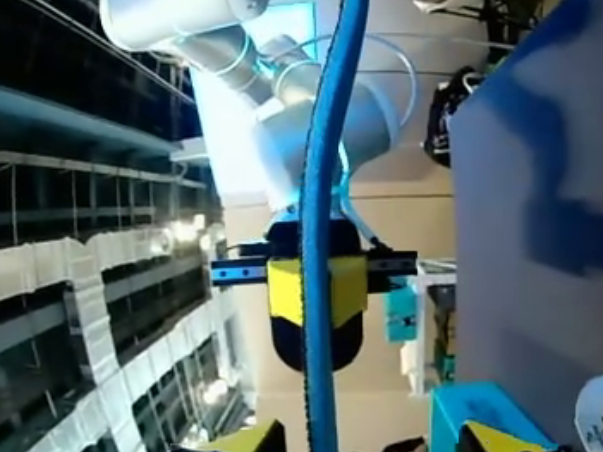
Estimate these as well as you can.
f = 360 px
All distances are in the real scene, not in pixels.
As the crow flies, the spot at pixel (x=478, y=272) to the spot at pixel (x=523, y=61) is 19.0 in.
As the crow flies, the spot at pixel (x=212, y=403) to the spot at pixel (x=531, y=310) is 276.7 in.
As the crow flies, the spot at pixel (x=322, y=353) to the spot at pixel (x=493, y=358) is 27.5 in.
